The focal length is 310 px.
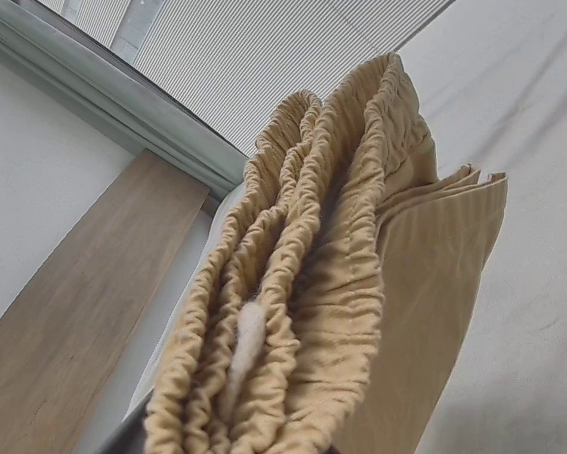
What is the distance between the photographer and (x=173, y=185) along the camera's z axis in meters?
1.369

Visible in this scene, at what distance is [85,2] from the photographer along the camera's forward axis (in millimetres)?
1029

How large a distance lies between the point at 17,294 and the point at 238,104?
3.798 ft

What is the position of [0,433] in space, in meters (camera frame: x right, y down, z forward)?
(-0.727, 0.581, 0.512)

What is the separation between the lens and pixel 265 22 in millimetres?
1068

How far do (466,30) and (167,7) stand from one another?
109.3 cm

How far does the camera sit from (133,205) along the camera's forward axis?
3.866 feet

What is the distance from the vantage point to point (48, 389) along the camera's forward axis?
0.664 metres

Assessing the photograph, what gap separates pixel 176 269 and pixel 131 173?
48.5cm

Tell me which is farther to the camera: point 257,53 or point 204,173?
point 204,173

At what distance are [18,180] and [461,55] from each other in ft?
4.857

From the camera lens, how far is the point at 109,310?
0.910 metres

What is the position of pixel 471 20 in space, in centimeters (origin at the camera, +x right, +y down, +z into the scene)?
(50.6, -51.2, 66.1)

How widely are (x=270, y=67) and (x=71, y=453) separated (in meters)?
1.515

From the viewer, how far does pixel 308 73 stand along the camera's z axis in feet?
3.846

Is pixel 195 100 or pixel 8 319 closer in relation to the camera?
pixel 8 319

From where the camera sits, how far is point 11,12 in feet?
2.804

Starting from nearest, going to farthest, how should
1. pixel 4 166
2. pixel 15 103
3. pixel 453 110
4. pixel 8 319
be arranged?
pixel 453 110 < pixel 8 319 < pixel 4 166 < pixel 15 103

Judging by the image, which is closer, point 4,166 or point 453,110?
point 453,110

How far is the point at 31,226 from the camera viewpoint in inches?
35.01

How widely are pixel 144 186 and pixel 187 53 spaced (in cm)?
62.0

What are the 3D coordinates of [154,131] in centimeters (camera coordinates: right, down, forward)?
(-57.1, -43.5, 127.5)

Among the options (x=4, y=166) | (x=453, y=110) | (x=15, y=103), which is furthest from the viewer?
(x=15, y=103)
